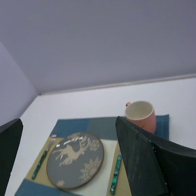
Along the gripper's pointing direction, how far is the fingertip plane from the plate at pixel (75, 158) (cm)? 12.4 centimetres
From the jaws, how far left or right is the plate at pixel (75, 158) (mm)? right by 11 millimetres
